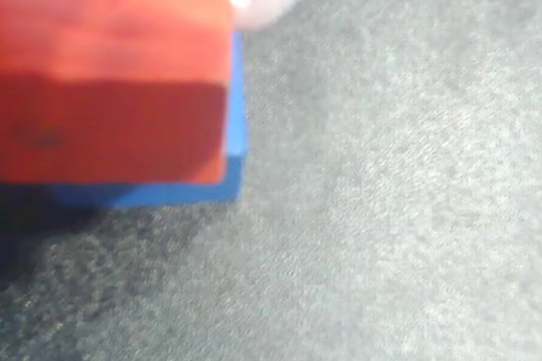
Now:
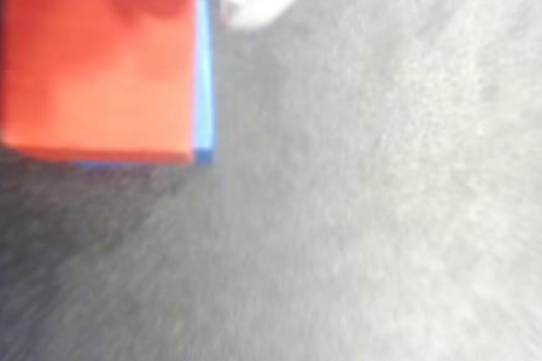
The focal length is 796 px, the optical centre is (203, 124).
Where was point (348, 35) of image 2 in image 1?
[407, 37]
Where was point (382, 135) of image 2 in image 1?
[462, 161]
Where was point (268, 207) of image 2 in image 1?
[317, 257]
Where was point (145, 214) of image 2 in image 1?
[146, 269]
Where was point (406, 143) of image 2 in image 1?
[494, 170]
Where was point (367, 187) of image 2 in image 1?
[449, 229]
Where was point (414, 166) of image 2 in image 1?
[508, 199]
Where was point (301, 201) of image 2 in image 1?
[361, 248]
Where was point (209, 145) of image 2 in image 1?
[245, 147]
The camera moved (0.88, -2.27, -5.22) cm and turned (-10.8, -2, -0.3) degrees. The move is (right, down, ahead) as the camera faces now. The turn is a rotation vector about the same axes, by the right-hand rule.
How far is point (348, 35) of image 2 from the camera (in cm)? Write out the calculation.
In image 1: (407, 37)
Lens distortion: small
Without the rotation = (407, 37) rotated by (10.8, 2, 0.3) degrees = (447, -120)
Shift in y = -120 − 35 = -155 px
Pixels from centre = -120 − 124 = -244 px
Depth = (focal length × move down − pixels from centre × move ahead) / shift = (796 × (-2.27) − (-244) × (-5.22)) / (-155) = (-1806.92 − 1273.68) / (-155) = -3080.6 / (-155) = 19.9 cm
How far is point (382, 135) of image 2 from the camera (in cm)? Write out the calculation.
In image 1: (462, 161)
Lens distortion: small
Without the rotation = (462, 161) rotated by (10.8, 2, 0.3) degrees = (496, 11)
Shift in y = 11 − 135 = -124 px
Pixels from centre = 11 − 124 = -113 px
Depth = (focal length × move down − pixels from centre × move ahead) / shift = (796 × (-2.27) − (-113) × (-5.22)) / (-124) = (-1806.92 − 589.86) / (-124) = -2396.78 / (-124) = 19.3 cm
